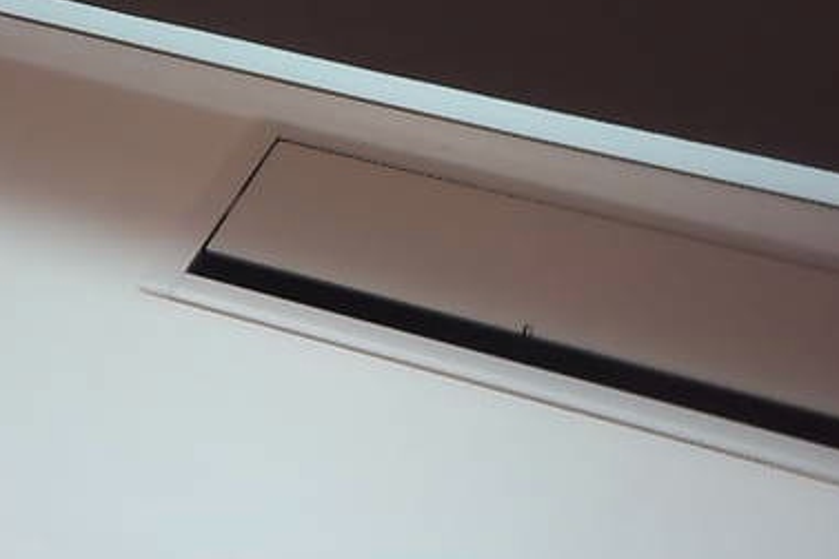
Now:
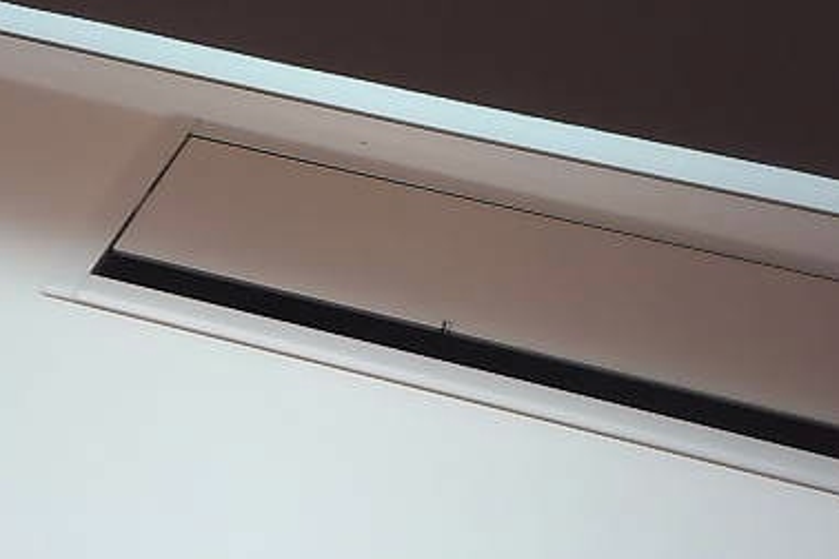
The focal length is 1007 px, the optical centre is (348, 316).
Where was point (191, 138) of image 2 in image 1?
[280, 142]
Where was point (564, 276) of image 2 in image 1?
[621, 278]
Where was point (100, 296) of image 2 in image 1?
[195, 293]
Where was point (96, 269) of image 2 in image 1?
[190, 268]
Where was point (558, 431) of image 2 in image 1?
[618, 430]
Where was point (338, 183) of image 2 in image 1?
[407, 185]
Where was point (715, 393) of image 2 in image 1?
[762, 393]
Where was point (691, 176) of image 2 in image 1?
[734, 176]
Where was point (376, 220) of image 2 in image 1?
[444, 223]
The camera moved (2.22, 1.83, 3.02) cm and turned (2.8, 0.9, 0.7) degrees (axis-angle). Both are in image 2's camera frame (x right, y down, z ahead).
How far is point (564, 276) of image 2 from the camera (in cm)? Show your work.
Match in image 1: (621, 278)
Lens distortion: small
Corrected for the turn = (621, 278) rotated by (-2.8, -0.9, -0.7) degrees = (604, 324)
Parallax in y = 324 - 276 = 48 px
Pixels from centre = 324 - 316 = 8 px
Depth = (focal length * move down - pixels from centre * move ahead) / parallax = (1007 * 1.83 - 8 * 3.02) / 48 = (1842.81 - 24.16) / 48 = 1818.65 / 48 = 37.9 cm
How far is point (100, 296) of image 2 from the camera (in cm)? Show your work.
Match in image 1: (195, 293)
Lens distortion: small
Corrected for the turn = (195, 293) rotated by (-2.8, -0.9, -0.7) degrees = (179, 344)
Parallax in x = 179 - 100 = 79 px
Pixels from centre = 179 - 348 = -169 px
Depth = (focal length * move right - pixels from centre * move ahead) / parallax = (1007 * 2.22 - (-169) * 3.02) / 79 = (2235.54 - (-510.38)) / 79 = 2745.92 / 79 = 34.8 cm
